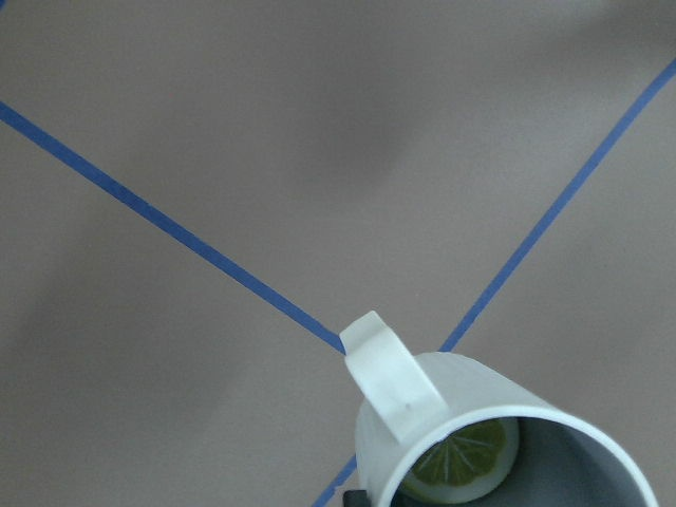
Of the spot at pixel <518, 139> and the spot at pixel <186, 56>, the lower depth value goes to the spot at pixel <186, 56>.
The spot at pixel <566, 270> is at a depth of 41.5 cm.
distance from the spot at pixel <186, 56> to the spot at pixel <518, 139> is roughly 25.0 cm
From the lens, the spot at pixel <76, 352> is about 35.2 cm away.
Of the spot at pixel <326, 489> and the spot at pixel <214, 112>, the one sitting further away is the spot at pixel <326, 489>.
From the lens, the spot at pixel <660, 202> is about 41.8 cm away.
